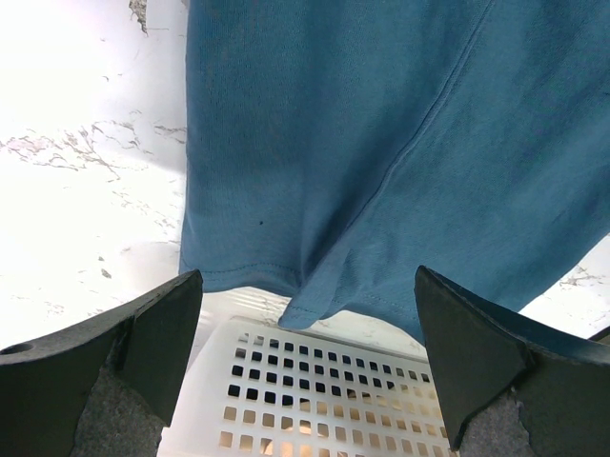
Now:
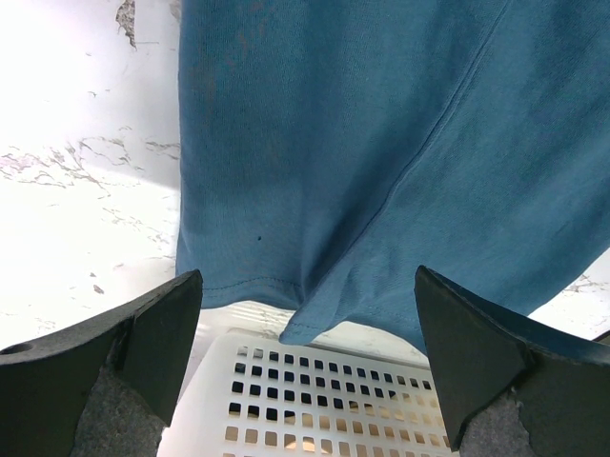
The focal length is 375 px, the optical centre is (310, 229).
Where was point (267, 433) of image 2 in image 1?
[265, 415]
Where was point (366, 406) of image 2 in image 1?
[364, 394]
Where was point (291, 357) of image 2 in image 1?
[291, 345]
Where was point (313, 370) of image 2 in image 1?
[312, 359]
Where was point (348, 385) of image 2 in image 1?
[346, 374]
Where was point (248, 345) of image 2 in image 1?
[249, 332]
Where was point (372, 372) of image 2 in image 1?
[371, 363]
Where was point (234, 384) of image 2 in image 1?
[234, 367]
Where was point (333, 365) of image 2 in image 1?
[332, 354]
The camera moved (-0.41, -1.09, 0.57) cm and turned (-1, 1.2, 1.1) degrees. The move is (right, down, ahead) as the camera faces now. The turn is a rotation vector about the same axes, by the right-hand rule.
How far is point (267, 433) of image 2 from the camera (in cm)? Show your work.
Match in image 1: (265, 415)
Lens distortion: small
With the camera's turn undone = (265, 415) rotated by (1, -1.2, -1.1) degrees = (261, 408)
Shift in y = 408 - 433 = -25 px
Pixels from centre = 408 - 229 = 179 px
Depth = (focal length * move down - pixels from centre * move ahead) / shift = (375 * (-1.09) - 179 * 0.57) / (-25) = (-408.75 - 102.03) / (-25) = -510.78 / (-25) = 20.4 cm
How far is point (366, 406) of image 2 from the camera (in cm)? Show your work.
Match in image 1: (364, 394)
Lens distortion: small
With the camera's turn undone = (364, 394) rotated by (1, -1.2, -1.1) degrees = (359, 385)
Shift in y = 385 - 406 = -21 px
Pixels from centre = 385 - 229 = 156 px
Depth = (focal length * move down - pixels from centre * move ahead) / shift = (375 * (-1.09) - 156 * 0.57) / (-21) = (-408.75 - 88.92) / (-21) = -497.67 / (-21) = 23.7 cm
